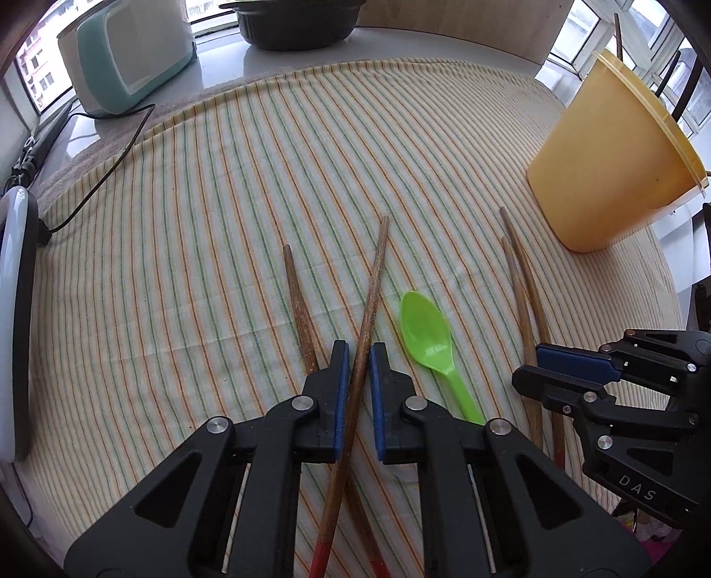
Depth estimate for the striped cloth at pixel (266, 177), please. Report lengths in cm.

15 cm

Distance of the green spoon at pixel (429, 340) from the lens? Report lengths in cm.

13 cm

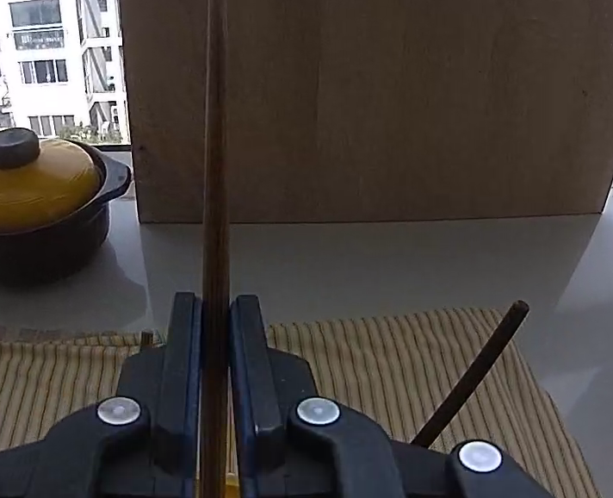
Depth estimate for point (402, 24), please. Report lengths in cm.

44 cm

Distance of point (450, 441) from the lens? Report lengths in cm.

35 cm

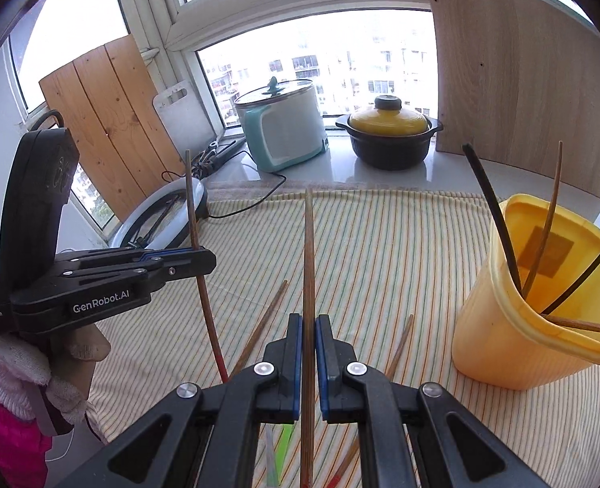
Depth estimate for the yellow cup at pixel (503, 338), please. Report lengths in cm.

10 cm

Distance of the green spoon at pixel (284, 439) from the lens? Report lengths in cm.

18 cm

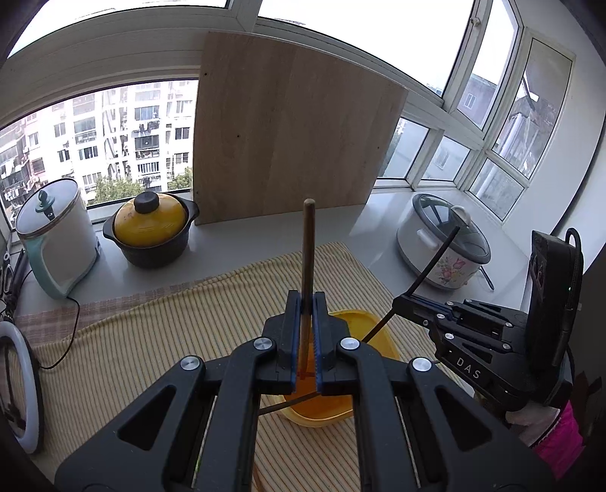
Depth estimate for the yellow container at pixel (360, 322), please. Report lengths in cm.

27 cm

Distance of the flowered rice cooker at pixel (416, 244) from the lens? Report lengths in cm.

52 cm

